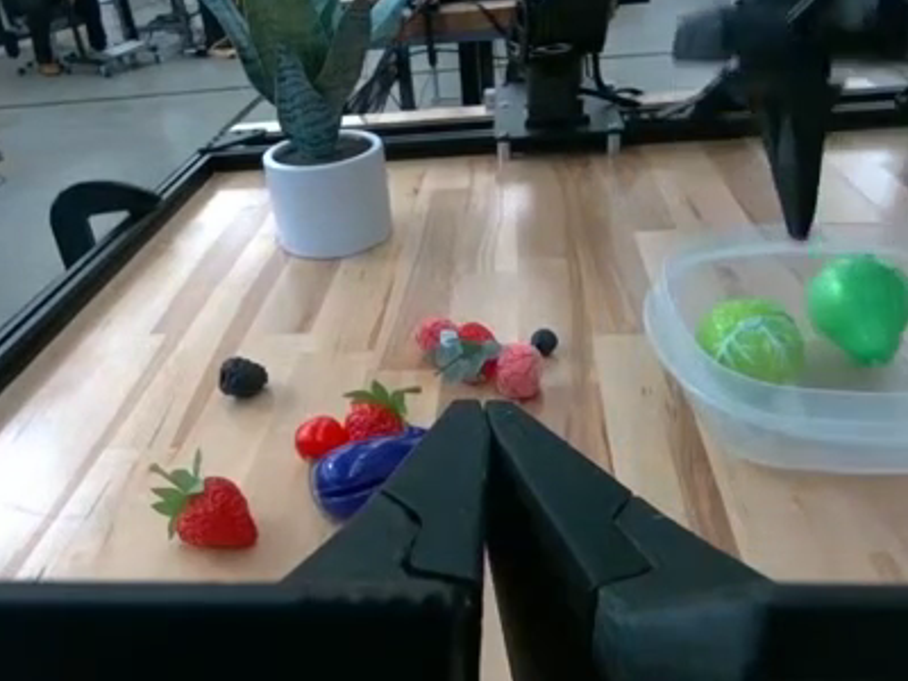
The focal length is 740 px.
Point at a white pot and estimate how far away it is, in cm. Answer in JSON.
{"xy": [328, 198], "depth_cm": 55.6}
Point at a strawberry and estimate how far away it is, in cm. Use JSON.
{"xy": [203, 505], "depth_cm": 31.7}
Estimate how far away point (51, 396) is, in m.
0.428
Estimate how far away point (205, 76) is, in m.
4.874
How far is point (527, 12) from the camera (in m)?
0.701
